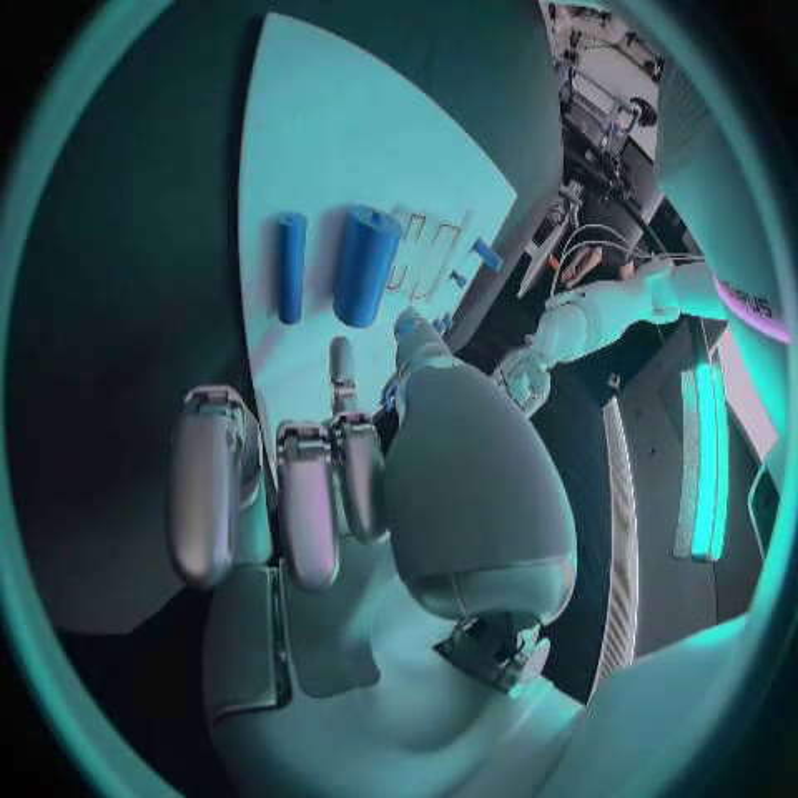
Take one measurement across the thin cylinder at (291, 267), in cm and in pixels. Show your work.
True size: about 4.9 cm
Edge pixels: (291, 213), (291, 323)
Apparent size = 323 - 213 = 110 px
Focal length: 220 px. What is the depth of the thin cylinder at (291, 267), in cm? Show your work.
Distance = focal length * true size / apparent size = 220 * 4.9 / 110 = 9.8 cm
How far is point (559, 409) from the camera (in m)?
1.579
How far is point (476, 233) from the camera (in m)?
0.257
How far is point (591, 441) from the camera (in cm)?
163.5
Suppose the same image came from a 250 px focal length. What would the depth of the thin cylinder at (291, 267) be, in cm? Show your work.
Distance = focal length * true size / apparent size = 250 * 4.9 / 110 = 11.1 cm
